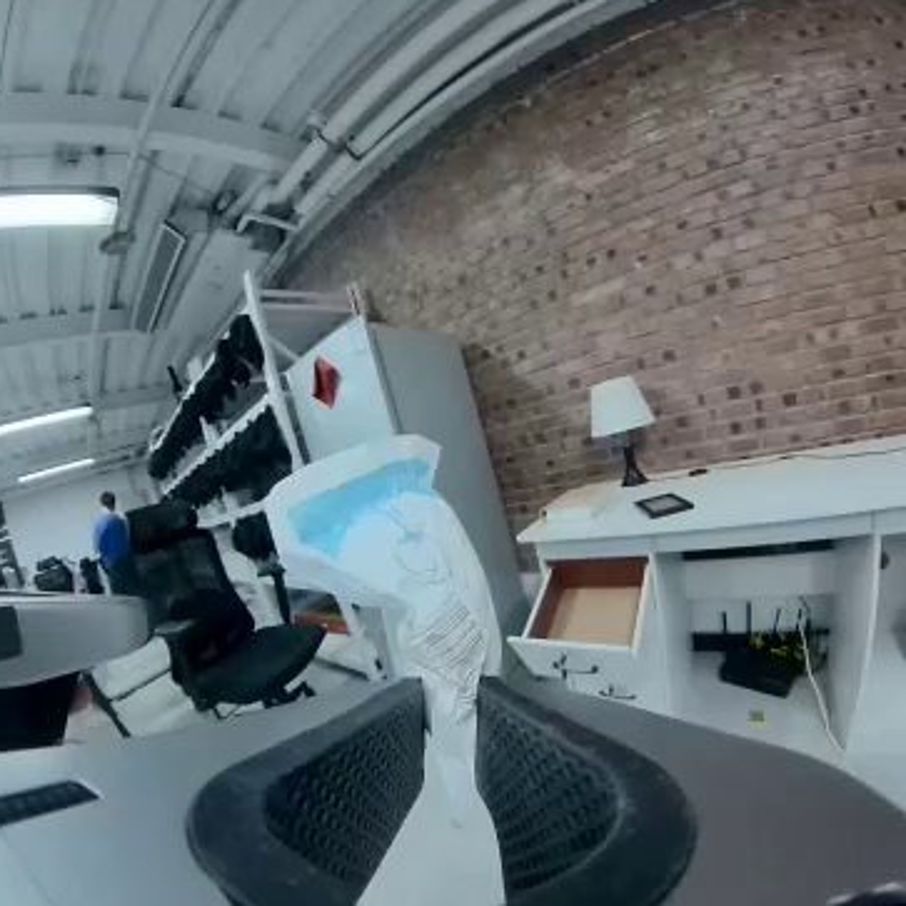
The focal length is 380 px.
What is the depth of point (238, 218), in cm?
168.7
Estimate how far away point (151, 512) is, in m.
1.37
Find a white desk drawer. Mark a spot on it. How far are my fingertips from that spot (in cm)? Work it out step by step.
Where the fingertips would meet: at (440, 672), depth ≈ 10.7 cm
White desk drawer: at (592, 610), depth ≈ 99.6 cm
Forward = object depth - fingertip depth = 99.6 - 10.7 = 88.9 cm
Right of the fingertips ≈ 36.4 cm
Down from the fingertips ≈ 26.7 cm
Straight-line distance = √(forward² + right² + down²) = √(88.9² + 36.4² + 26.7²) = 99.7 cm
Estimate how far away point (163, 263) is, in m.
1.70
